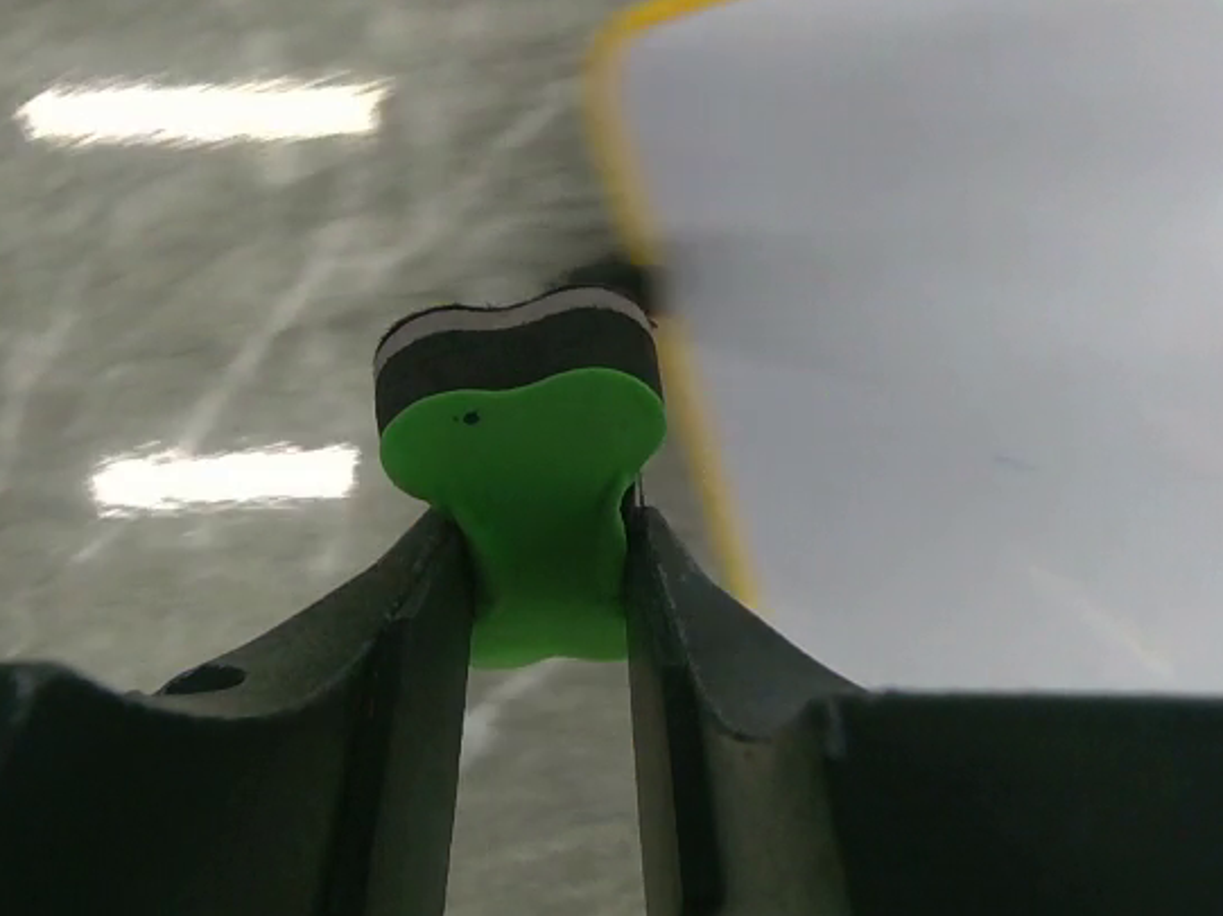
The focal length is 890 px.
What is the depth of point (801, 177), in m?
0.260
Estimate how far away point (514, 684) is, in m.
0.295
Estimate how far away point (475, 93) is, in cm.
23.8
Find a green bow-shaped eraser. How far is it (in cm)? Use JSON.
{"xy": [527, 467], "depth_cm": 12.3}
